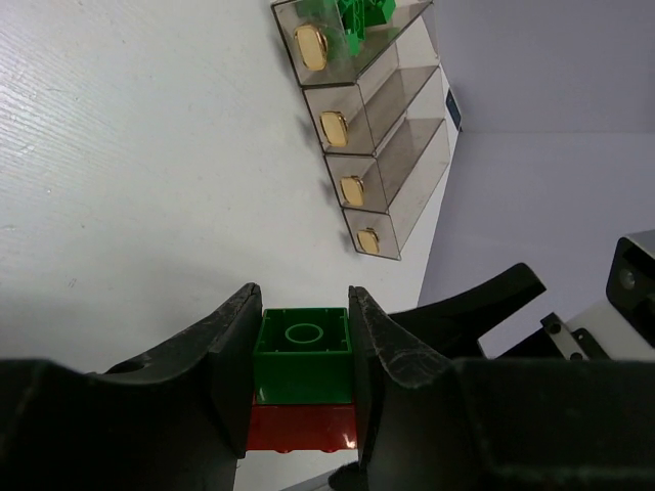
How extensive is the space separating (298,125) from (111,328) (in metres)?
0.259

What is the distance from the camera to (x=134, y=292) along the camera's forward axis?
0.294m

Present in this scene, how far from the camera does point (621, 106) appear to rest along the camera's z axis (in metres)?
0.679

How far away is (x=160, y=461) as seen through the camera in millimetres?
61

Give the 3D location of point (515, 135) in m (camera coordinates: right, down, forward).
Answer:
(0.413, -0.241, 0.843)

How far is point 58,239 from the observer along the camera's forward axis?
0.245m

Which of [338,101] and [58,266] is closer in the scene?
[58,266]

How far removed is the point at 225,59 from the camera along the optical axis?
32.6 centimetres

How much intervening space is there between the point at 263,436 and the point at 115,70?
245mm

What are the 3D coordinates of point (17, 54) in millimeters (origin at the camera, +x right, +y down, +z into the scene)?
(-163, -105, 214)

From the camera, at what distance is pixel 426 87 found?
57.2cm

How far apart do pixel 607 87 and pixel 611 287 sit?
2.039ft

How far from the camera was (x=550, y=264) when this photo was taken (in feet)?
2.447

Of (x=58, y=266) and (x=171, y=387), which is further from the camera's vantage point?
(x=58, y=266)

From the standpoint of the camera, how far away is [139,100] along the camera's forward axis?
27.3 cm

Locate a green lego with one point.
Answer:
[303,354]

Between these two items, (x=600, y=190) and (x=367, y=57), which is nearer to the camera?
(x=367, y=57)

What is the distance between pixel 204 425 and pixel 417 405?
0.047 meters

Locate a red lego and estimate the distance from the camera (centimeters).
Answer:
[302, 428], 12.8 centimeters
